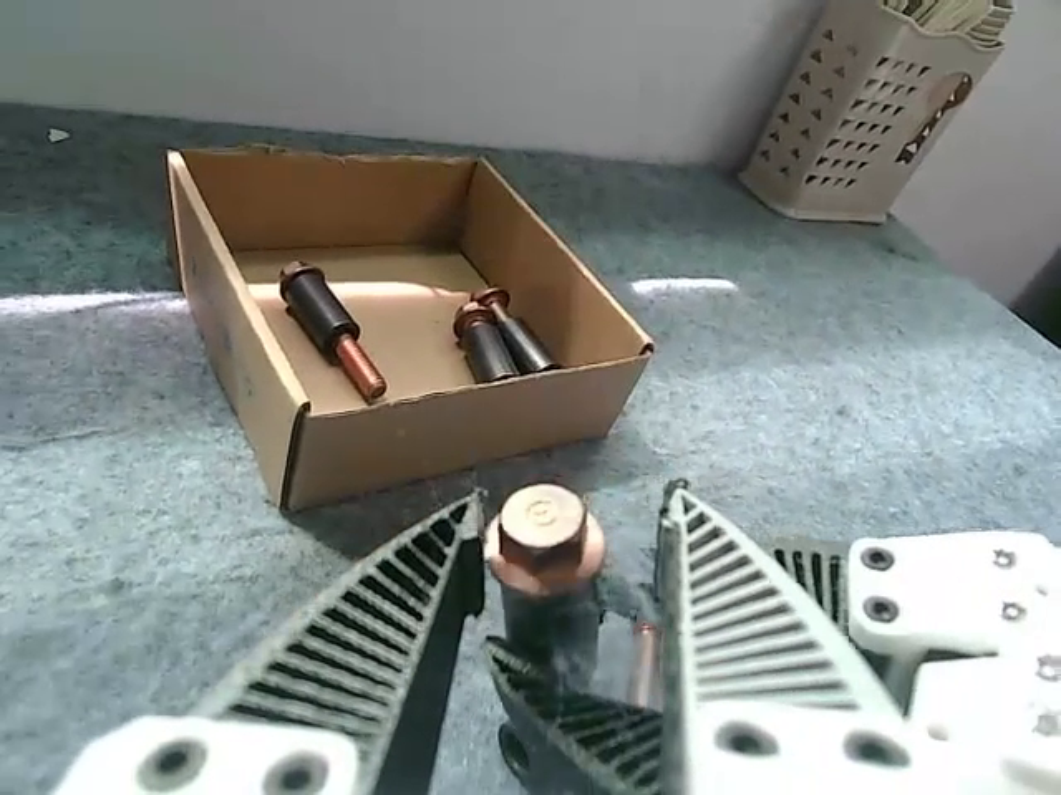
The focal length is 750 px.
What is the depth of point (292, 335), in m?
0.316
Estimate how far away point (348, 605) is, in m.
0.100
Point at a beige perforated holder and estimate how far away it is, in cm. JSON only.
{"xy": [871, 101], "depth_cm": 56.5}
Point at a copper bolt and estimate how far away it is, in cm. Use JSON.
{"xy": [544, 539], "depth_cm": 12.0}
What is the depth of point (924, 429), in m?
0.430
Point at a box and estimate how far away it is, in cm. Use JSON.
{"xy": [448, 439], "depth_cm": 27.1}
